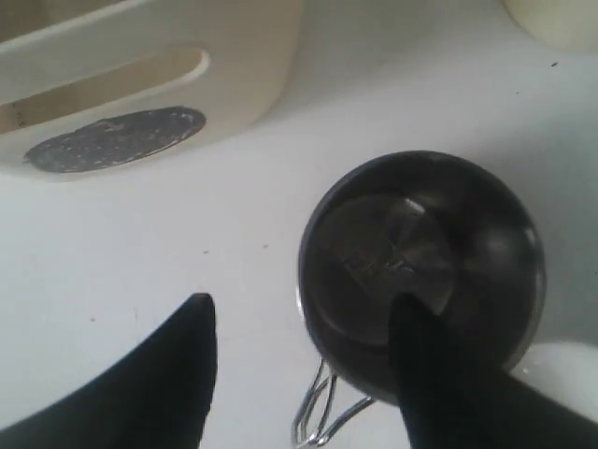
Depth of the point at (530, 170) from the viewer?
The camera is 23.1 centimeters from the point at (530, 170).
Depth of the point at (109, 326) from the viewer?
The camera is 22.1 centimeters from the point at (109, 326).
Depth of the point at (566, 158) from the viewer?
The camera is 23.2 centimeters from the point at (566, 158).
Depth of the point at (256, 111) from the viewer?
The camera is 21.0 centimeters from the point at (256, 111).
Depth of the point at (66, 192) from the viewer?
The camera is 22.8 centimeters from the point at (66, 192).
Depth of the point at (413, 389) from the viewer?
The camera is 9.9 centimeters from the point at (413, 389).
